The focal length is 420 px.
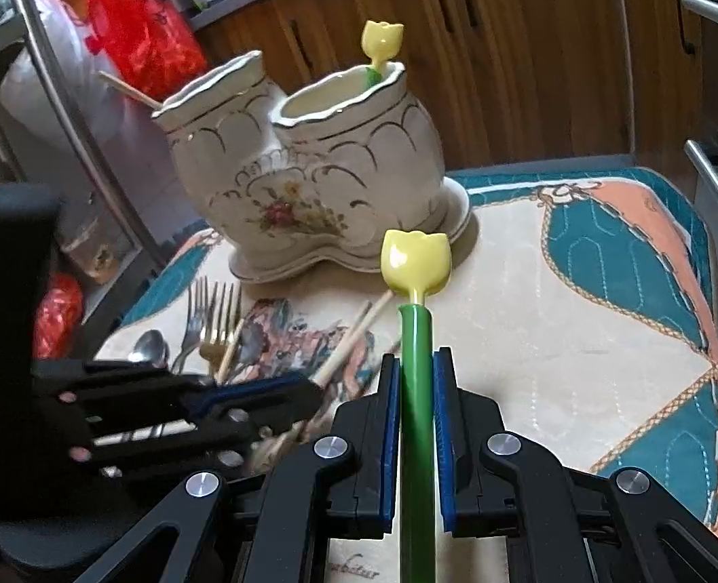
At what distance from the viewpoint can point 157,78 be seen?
2.819 ft

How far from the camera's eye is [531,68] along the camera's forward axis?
2.834ft

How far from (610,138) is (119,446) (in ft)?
3.903

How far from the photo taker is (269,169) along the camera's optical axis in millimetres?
231

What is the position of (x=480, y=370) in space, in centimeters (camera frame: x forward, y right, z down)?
(19.2, 5.7, 3.9)

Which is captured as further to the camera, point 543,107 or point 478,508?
point 543,107

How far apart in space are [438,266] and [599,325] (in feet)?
0.332

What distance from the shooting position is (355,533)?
68 mm

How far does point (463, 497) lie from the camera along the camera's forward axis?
67 mm

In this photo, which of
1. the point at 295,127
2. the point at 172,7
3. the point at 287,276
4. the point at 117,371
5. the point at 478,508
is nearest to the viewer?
the point at 478,508

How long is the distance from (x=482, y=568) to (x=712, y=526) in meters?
0.089

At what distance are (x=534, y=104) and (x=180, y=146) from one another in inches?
38.53

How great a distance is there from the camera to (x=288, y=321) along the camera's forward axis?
272mm

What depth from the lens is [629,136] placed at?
2.926 ft

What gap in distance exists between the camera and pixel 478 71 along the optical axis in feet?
3.000

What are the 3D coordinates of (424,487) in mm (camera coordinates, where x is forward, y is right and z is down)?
(101, 16, 52)

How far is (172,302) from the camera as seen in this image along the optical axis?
34.5 cm

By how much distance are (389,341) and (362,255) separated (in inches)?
2.27

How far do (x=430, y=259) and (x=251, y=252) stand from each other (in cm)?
17.3

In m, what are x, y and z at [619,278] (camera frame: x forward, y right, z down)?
(0.191, 0.137, -0.005)

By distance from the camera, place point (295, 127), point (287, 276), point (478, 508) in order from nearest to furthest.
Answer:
1. point (478, 508)
2. point (295, 127)
3. point (287, 276)

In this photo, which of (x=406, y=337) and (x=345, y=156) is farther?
(x=345, y=156)

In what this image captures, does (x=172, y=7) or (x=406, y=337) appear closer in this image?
(x=406, y=337)
